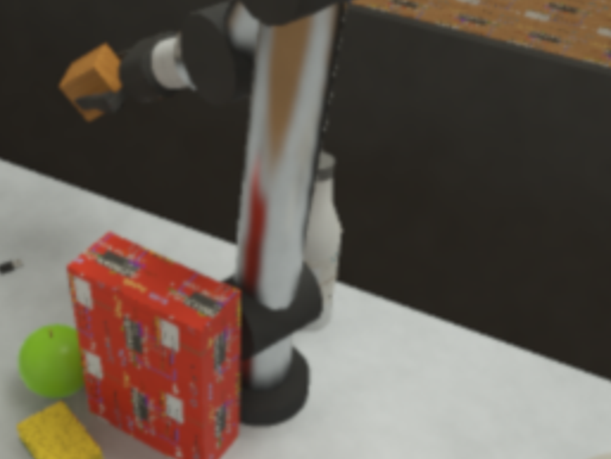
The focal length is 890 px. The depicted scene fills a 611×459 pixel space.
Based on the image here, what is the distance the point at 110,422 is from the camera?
0.948 meters

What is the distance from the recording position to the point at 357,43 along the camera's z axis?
122.1 centimetres

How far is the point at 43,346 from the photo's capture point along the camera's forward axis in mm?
935

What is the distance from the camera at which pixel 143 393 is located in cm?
87.8

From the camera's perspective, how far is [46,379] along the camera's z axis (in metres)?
0.929

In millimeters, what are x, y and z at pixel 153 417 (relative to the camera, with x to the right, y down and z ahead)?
(-156, 192, 893)

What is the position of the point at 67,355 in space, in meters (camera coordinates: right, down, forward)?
(-0.254, 0.135, 0.935)

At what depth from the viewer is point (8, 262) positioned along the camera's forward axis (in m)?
1.128

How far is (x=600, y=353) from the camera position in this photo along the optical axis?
1.334 metres

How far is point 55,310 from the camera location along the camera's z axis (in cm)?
108.1

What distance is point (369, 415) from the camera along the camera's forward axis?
986mm

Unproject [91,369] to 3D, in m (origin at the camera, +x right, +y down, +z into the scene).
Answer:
(-0.222, 0.146, 0.907)
